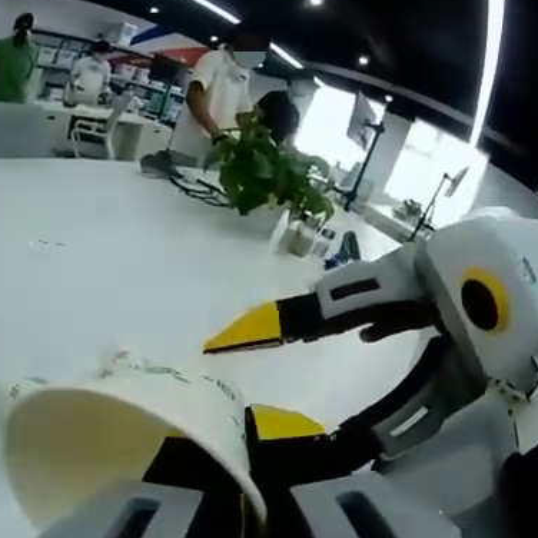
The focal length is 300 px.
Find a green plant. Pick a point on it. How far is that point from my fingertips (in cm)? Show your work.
Where the fingertips would meet: at (234, 379), depth ~ 12.4 cm
Green plant: at (263, 172), depth ~ 76.2 cm
Forward = object depth - fingertip depth = 76.2 - 12.4 = 63.8 cm
Right of the fingertips ~ 6.4 cm
Down from the fingertips ~ -28.7 cm
Total distance = sqrt(forward**2 + right**2 + down**2) = sqrt(63.8**2 + 6.4**2 + (-28.7)**2) = 70.3 cm
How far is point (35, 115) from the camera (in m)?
0.770
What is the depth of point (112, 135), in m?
2.670
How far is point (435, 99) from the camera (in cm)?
371.2
